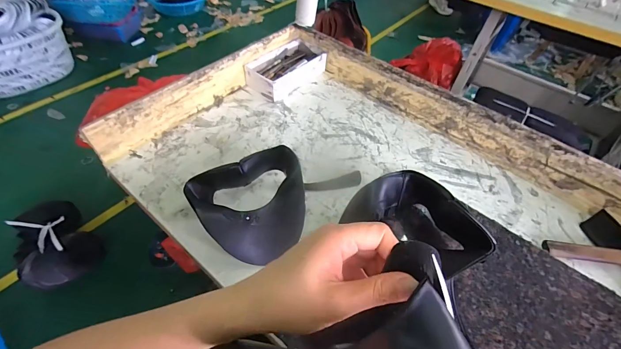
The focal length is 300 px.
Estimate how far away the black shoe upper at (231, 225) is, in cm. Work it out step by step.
Edges: (191, 206), (300, 165)
Physical size: about 17.7 cm
Apparent size = sqrt((300 - 191)^2 + (206 - 165)^2) = 116 px
Depth = focal length * physical size / apparent size = 300 * 17.7 / 116 = 45.8 cm
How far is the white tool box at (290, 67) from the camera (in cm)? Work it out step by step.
Edges: (256, 91), (326, 53)
Physical size: about 19.3 cm
Apparent size = sqrt((326 - 256)^2 + (91 - 53)^2) = 80 px
Depth = focal length * physical size / apparent size = 300 * 19.3 / 80 = 72.4 cm
